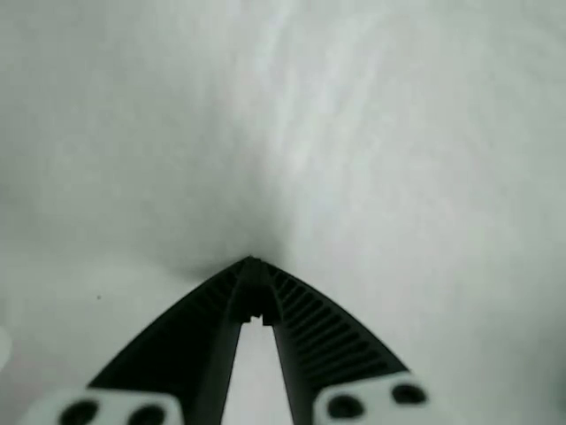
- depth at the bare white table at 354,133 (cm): 11.1
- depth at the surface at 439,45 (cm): 10.5
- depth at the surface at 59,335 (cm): 13.3
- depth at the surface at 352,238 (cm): 12.0
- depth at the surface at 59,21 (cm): 10.4
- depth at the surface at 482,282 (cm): 12.4
